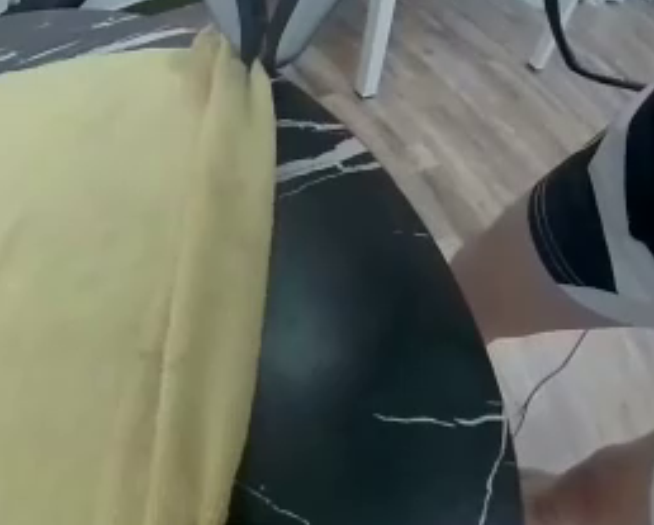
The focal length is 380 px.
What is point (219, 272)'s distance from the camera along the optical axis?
0.139 m

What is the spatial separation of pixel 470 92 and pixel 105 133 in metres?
1.542

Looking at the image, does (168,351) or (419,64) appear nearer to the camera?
(168,351)

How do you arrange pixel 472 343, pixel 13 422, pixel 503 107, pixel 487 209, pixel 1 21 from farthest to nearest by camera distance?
pixel 503 107 → pixel 487 209 → pixel 1 21 → pixel 472 343 → pixel 13 422

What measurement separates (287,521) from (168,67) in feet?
0.716

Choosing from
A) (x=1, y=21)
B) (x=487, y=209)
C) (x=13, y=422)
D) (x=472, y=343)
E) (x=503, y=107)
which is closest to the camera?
(x=13, y=422)

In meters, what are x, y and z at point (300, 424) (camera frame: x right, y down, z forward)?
(-0.006, 0.049, 0.112)

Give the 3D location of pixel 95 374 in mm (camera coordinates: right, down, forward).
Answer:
(-76, 36, 107)

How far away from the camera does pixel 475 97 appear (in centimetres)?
143.8

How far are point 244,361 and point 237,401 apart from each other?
0.014m

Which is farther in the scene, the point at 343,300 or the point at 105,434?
the point at 343,300

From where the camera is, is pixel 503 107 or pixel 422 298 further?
pixel 503 107

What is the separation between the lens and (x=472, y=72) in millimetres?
1529

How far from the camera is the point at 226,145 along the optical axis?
0.164 m

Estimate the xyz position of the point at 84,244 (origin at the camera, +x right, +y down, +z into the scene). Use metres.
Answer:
(-0.093, -0.011, 0.131)

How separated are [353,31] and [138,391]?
69.53 inches

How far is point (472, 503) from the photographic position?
109 millimetres

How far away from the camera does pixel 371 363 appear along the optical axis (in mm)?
126

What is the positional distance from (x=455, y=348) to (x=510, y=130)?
1462 mm

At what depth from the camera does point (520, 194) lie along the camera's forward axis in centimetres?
121.9

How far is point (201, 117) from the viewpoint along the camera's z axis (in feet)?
0.559

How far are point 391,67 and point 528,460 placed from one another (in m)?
1.328

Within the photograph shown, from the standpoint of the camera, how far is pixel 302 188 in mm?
159
